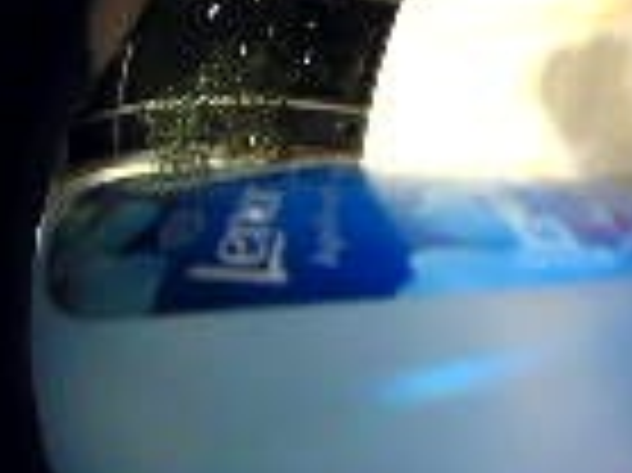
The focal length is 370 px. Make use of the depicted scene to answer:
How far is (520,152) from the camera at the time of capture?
0.131 metres

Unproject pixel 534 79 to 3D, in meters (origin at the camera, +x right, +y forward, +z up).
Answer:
(0.079, 0.127, 0.067)

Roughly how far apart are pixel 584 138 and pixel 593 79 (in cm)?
2.1

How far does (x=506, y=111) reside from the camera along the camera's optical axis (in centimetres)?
14.7

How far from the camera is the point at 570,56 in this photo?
0.337 feet

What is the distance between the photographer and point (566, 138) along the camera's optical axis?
10.1cm

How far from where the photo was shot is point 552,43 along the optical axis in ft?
0.380

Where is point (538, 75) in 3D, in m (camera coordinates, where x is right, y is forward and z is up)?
(0.079, 0.124, 0.068)

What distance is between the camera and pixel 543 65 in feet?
0.397

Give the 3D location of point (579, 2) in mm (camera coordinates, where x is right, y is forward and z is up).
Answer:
(80, 100, 93)

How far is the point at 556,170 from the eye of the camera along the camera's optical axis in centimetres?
10.4

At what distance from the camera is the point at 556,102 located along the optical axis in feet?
0.356

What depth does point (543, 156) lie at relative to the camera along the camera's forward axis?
0.114 metres
